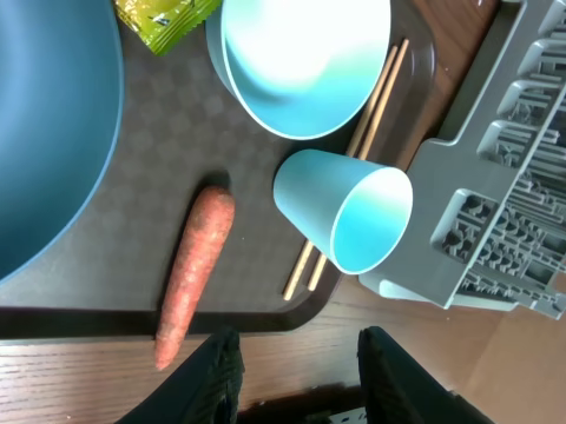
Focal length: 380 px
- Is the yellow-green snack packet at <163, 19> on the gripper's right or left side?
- Left
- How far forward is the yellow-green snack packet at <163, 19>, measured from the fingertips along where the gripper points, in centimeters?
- 13 cm
